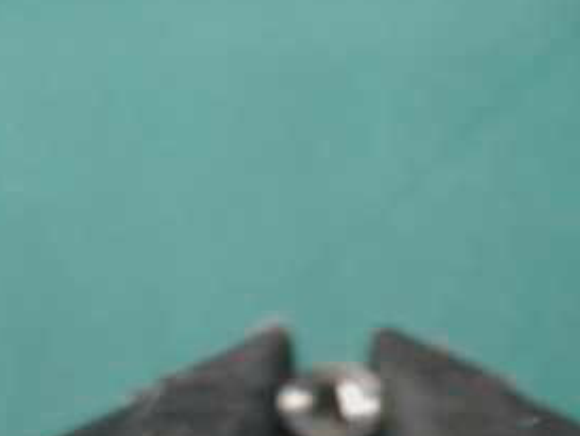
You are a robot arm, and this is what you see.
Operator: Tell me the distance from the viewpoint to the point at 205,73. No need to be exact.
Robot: The point at 205,73 sits about 0.31 metres away.
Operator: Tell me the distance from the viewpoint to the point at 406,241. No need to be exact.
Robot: The point at 406,241 sits about 0.28 metres away.
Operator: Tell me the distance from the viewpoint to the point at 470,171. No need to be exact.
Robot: The point at 470,171 sits about 0.29 metres away.
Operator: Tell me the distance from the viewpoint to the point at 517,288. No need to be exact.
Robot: The point at 517,288 sits about 0.28 metres away.
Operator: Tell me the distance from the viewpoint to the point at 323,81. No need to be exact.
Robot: The point at 323,81 sits about 0.31 metres away.
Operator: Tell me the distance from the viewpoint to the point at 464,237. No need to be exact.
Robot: The point at 464,237 sits about 0.28 metres away.
